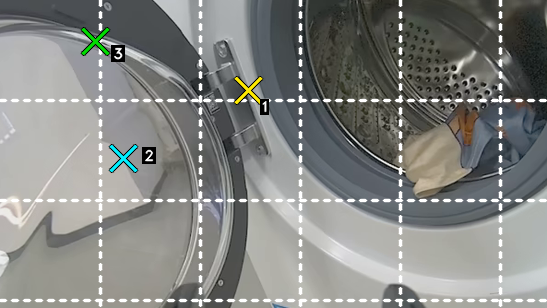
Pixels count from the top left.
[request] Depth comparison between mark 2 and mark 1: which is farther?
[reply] mark 1
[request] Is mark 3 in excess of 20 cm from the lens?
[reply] yes
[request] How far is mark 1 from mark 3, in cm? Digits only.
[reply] 17.3
